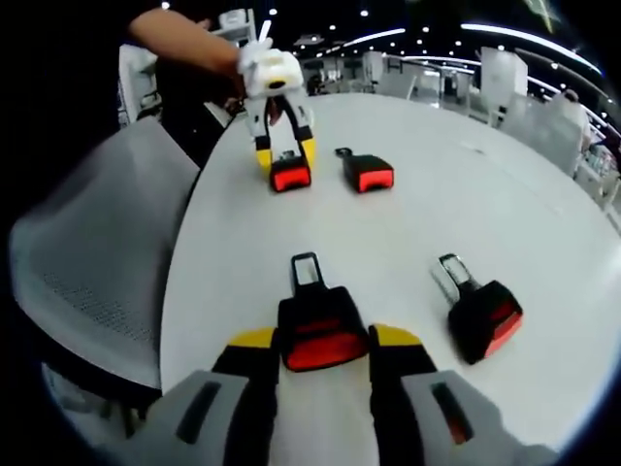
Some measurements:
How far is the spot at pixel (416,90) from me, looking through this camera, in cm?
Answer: The camera is 383.0 centimetres from the spot at pixel (416,90).
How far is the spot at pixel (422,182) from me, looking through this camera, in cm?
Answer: The camera is 25.0 centimetres from the spot at pixel (422,182).
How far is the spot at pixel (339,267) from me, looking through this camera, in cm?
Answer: The camera is 16.6 centimetres from the spot at pixel (339,267).
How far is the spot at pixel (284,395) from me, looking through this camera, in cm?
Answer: The camera is 9.7 centimetres from the spot at pixel (284,395).
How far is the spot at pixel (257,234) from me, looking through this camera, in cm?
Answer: The camera is 20.6 centimetres from the spot at pixel (257,234).
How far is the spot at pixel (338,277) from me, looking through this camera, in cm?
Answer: The camera is 15.9 centimetres from the spot at pixel (338,277).
